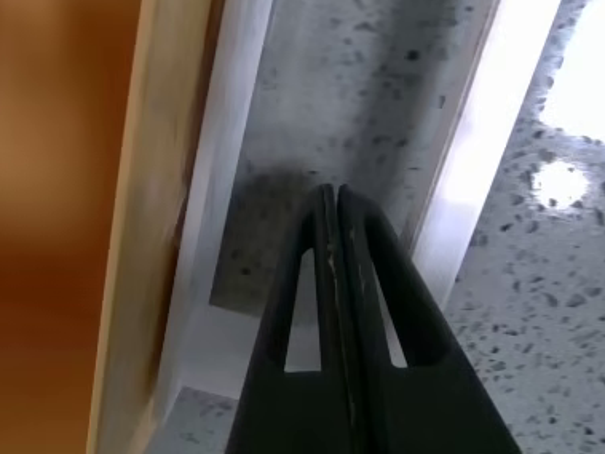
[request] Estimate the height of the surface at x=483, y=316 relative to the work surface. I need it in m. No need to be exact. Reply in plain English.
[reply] It's 0.00 meters up.
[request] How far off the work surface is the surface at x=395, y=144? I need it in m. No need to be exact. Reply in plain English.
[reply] Its height is 0.00 meters.
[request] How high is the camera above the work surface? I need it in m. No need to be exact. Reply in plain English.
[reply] The camera is at 0.14 meters.
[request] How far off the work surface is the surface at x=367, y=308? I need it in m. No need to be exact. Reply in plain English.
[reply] Its height is 0.06 meters.
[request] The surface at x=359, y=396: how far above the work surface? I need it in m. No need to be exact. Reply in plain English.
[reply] Its height is 0.08 meters.
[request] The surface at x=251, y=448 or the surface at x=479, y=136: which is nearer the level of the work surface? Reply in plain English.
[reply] It's the surface at x=479, y=136.
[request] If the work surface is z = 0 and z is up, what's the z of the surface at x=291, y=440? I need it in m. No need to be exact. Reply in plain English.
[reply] Its height is 0.09 meters.
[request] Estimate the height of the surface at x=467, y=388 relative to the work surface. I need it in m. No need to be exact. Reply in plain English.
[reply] It's 0.07 meters up.
